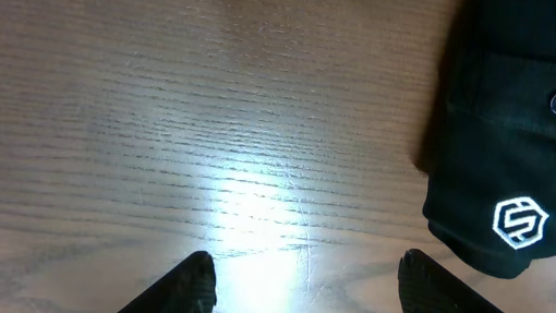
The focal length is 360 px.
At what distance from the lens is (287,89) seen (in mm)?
182

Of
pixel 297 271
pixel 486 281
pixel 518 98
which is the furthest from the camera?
pixel 486 281

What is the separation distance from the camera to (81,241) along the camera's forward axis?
209 mm

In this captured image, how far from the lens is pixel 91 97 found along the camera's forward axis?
17.6 cm

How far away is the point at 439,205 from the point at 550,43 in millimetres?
82

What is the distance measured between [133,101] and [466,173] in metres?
0.161

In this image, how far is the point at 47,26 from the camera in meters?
0.161

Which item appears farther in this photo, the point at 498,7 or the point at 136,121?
the point at 136,121

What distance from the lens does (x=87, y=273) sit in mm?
218

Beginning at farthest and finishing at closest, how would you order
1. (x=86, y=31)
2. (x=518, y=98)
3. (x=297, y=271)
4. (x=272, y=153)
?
1. (x=297, y=271)
2. (x=272, y=153)
3. (x=86, y=31)
4. (x=518, y=98)

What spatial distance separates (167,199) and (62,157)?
5.5 centimetres

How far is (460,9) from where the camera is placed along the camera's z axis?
17.1 centimetres

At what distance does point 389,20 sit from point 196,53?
9.7 cm

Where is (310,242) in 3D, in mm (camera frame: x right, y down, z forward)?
(21, 54, 224)

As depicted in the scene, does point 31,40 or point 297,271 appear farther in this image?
point 297,271

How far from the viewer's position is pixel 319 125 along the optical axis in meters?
0.192

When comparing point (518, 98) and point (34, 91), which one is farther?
point (34, 91)

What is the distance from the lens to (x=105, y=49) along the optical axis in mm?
167

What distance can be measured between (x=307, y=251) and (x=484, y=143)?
0.126 m

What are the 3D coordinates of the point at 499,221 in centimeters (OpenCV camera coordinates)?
(9.7, 2.9, 14.8)

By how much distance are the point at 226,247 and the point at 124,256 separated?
5.8 centimetres

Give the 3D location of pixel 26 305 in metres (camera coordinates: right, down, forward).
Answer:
(-0.147, 0.088, 0.223)

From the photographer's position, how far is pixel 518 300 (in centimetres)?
26.8
